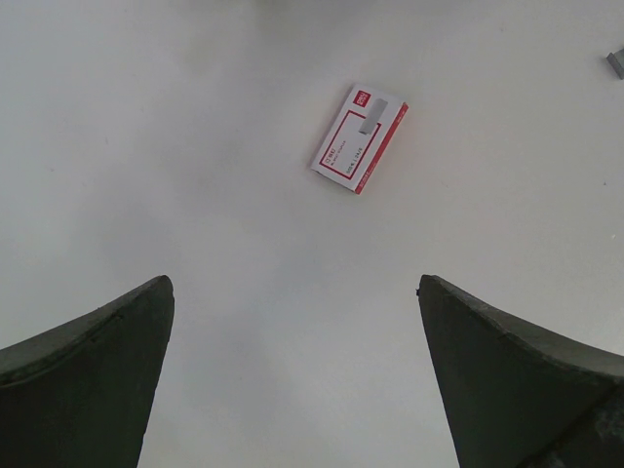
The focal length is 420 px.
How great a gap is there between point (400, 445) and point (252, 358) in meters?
0.12

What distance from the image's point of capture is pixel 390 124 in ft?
0.94

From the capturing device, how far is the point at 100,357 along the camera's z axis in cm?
9.3

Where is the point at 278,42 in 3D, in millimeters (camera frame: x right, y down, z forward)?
(-26, -149, 327)

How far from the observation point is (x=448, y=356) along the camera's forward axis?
0.12 meters

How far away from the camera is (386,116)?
0.29 meters

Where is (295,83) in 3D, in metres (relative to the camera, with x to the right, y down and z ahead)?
(-0.012, -0.114, 0.320)

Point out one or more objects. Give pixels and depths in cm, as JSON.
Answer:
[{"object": "box", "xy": [360, 136], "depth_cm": 29.5}]

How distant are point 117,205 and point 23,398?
33.1 cm

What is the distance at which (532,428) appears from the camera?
0.260 ft

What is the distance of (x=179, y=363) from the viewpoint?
0.33 metres

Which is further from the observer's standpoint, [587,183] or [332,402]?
[332,402]

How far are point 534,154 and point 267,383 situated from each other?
0.24 meters

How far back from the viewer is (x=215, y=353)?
0.32 meters

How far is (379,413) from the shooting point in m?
0.28

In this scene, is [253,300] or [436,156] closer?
[436,156]

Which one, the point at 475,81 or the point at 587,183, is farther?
the point at 475,81

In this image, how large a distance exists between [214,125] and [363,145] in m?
0.13
